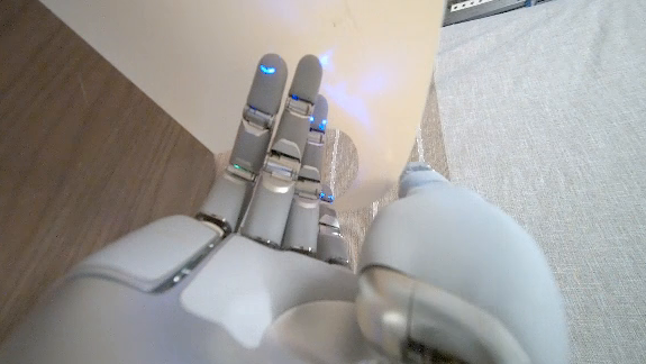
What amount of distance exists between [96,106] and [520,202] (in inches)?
24.56

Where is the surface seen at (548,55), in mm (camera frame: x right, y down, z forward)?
(558, -288, 640)

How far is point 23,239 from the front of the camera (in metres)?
0.126

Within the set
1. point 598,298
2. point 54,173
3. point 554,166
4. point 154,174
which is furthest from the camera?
point 554,166

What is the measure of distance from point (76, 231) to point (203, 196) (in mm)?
105

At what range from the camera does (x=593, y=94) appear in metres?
0.551

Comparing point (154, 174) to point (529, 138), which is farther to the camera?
point (529, 138)

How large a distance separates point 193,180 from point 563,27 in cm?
93.5

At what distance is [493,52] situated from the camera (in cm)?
70.3

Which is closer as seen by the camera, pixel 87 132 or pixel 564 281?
pixel 87 132

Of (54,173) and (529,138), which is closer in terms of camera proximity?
(54,173)

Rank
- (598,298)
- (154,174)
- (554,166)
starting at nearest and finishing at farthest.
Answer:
(154,174) → (598,298) → (554,166)

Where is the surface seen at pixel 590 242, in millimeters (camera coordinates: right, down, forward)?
(446, 94, 420)

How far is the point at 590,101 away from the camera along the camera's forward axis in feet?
1.793

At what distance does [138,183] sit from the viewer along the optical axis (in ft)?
0.615

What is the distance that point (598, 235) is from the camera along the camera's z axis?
42.2cm

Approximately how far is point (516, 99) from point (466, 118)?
0.114 m

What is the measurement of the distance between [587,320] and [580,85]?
0.470 metres

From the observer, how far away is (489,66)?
2.240ft

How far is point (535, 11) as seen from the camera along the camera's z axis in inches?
28.77

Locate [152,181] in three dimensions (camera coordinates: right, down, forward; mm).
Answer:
(-135, 0, 198)

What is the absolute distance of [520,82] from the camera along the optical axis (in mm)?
626

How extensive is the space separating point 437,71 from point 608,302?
1.944ft
